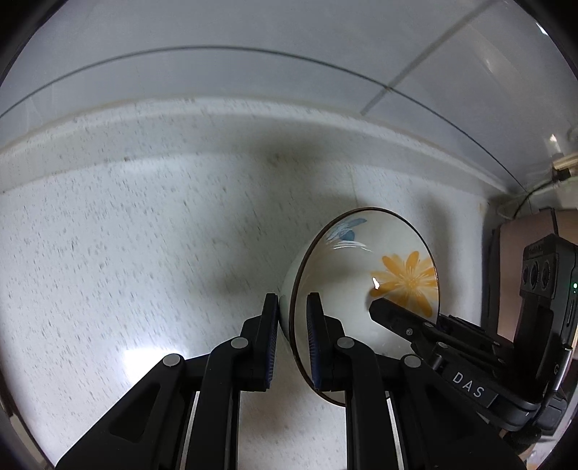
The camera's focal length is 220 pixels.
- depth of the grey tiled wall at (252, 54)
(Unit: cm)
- 9.7 cm
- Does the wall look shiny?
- Yes, it looks glossy
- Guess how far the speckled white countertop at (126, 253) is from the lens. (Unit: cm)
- 12.4 cm
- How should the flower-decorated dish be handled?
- Gently, by its rim
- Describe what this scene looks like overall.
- A black two-fingered gripper is over a white surface with a pattern of small grey marks, next to a white dish decorated with flowers. Behind the surface is a raised ledge and a shiny pale grey wall. Part of a brownish-pink object is visible at the right edge.
